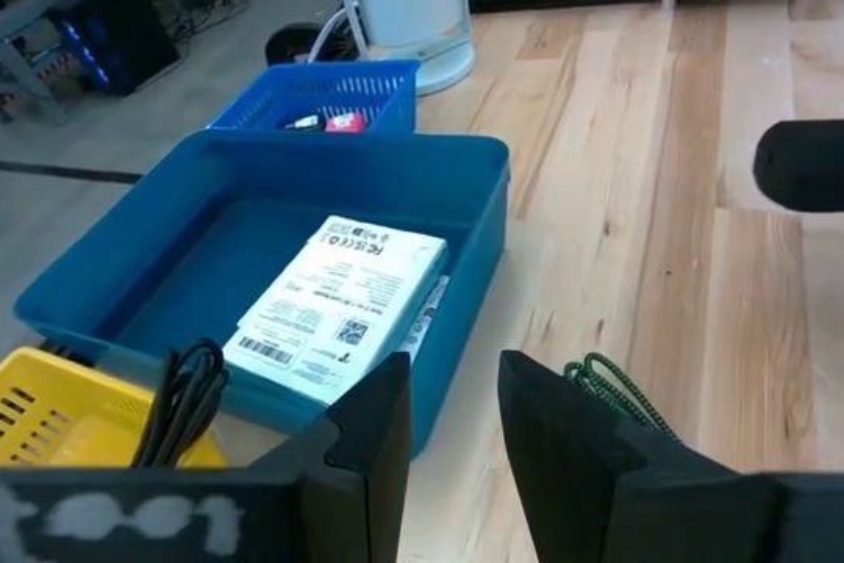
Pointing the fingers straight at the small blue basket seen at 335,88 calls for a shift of 7.9 centimetres to the left and 6.7 centimetres up.
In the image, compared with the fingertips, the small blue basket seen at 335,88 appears higher.
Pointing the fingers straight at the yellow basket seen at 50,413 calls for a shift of 22.7 centimetres to the left and 11.8 centimetres down.
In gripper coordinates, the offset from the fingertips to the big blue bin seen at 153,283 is 19.9 centimetres to the left, 6.8 centimetres down and 24.7 centimetres forward.
